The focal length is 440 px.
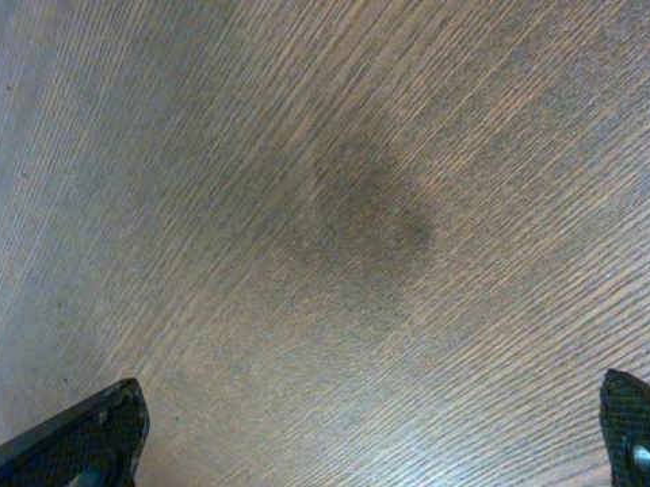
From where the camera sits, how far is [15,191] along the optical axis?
25.8 cm

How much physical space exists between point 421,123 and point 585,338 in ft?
0.320

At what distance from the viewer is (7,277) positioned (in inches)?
11.14

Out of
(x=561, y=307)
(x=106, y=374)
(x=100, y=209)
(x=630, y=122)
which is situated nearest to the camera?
(x=630, y=122)

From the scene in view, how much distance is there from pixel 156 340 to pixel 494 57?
0.211 metres

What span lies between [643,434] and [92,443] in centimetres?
9.3

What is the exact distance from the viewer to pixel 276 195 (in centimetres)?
18.9

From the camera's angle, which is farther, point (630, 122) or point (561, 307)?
point (561, 307)

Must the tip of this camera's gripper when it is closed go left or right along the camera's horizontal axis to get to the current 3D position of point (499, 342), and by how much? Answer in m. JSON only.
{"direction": "right", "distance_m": 0.060}

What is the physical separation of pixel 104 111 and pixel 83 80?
0.060 ft

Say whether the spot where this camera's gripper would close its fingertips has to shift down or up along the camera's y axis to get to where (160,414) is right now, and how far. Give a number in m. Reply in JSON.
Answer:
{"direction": "down", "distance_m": 0.063}

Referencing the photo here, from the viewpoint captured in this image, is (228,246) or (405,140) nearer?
(405,140)

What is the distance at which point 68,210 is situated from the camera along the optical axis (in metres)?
0.244

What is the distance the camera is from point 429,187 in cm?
16.1

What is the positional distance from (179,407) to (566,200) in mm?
220

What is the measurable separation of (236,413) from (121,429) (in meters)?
0.158

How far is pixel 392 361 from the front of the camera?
0.186m

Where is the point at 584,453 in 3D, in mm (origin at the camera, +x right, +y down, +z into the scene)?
(100, 81, 161)

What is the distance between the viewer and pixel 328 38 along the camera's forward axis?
163 millimetres

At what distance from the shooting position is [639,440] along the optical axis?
0.233 feet

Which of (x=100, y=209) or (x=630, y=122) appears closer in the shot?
(x=630, y=122)

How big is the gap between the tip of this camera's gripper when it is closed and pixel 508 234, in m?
0.092

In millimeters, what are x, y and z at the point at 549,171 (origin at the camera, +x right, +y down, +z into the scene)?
(76, -24, 142)

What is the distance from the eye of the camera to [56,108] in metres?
0.229

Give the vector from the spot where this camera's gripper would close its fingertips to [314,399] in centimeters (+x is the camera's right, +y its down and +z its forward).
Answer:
(-1.1, 3.9, 11.3)

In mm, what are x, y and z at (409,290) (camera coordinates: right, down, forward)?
(34, 19, 174)

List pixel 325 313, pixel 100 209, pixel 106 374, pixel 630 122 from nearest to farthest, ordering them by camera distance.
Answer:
pixel 630 122, pixel 325 313, pixel 100 209, pixel 106 374
